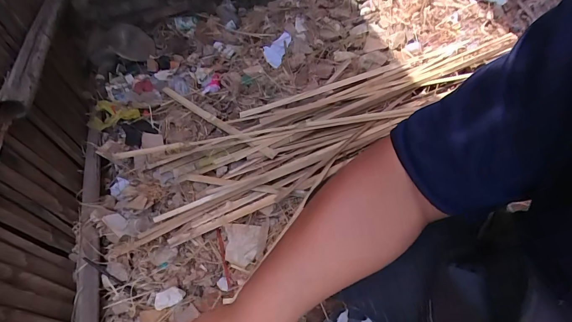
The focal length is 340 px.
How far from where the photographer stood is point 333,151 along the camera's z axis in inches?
35.87

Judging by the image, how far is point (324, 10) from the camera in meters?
1.38

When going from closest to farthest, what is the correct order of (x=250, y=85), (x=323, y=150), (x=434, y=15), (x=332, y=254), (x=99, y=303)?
(x=332, y=254) → (x=99, y=303) → (x=323, y=150) → (x=250, y=85) → (x=434, y=15)

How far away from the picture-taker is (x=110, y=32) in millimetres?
1292

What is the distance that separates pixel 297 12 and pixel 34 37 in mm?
953

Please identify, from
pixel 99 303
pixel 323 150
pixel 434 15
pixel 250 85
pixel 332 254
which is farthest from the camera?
pixel 434 15

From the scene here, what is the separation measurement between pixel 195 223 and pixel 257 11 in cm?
110.2

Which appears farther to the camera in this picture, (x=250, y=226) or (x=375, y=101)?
(x=375, y=101)

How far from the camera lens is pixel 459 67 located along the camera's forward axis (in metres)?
1.04

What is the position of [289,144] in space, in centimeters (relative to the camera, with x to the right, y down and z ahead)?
(1.0, -4.4, 92.2)

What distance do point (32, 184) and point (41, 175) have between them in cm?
5.4

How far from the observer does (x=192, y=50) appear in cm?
133.2

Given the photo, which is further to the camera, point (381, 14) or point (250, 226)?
point (381, 14)

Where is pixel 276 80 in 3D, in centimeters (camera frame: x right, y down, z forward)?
(-3.4, -27.8, 115.3)

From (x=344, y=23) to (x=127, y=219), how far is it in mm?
1066

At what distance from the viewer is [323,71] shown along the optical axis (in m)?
1.15

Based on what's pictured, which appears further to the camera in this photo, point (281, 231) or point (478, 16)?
point (478, 16)

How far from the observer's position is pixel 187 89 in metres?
1.17

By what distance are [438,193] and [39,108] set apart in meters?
1.05

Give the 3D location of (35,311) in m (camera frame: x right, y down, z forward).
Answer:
(-0.477, 0.288, 0.640)

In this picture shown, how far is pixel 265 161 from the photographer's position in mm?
909

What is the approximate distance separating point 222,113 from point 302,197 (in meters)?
0.44

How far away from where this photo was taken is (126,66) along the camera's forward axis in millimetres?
1286
